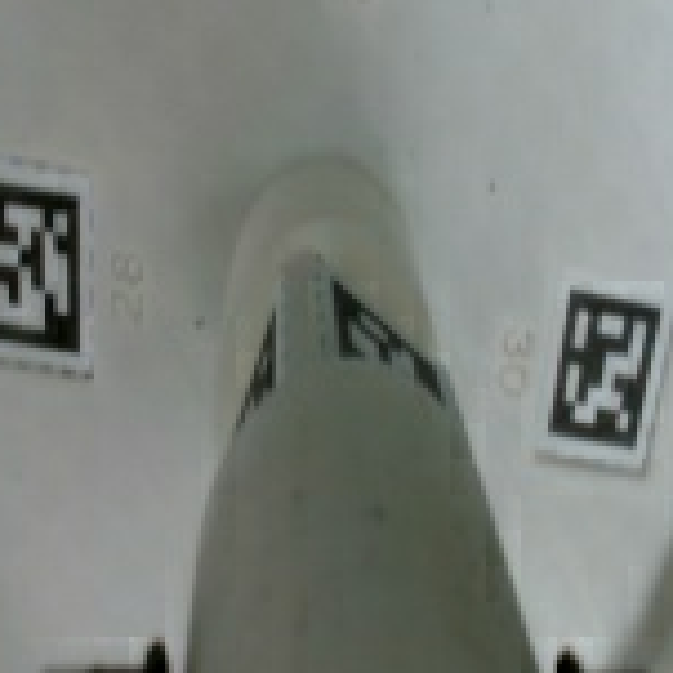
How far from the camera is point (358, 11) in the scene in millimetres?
141

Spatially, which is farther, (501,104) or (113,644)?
(113,644)

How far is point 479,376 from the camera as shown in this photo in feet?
0.524

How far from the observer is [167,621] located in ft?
0.553

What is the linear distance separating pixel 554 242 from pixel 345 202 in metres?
0.047

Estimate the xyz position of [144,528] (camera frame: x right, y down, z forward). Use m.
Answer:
(-0.045, 0.025, 0.163)

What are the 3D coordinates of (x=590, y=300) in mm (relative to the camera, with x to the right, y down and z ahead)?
(56, -4, 157)

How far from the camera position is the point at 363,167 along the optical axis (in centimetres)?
14.8

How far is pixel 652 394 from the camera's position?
0.531 feet

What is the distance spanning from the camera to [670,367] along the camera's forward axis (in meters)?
0.161

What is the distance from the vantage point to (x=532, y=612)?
0.173m

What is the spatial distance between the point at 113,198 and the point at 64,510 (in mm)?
44

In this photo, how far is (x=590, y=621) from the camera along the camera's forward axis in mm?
174

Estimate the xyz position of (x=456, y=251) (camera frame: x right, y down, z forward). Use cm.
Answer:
(2.6, -1.0, 15.3)

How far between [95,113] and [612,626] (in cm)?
13.7

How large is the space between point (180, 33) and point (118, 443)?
0.054 m

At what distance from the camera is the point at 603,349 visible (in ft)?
0.523

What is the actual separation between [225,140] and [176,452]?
0.043 m

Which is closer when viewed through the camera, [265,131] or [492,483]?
[265,131]

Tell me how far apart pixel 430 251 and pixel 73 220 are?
7.6cm

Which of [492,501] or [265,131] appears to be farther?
[492,501]
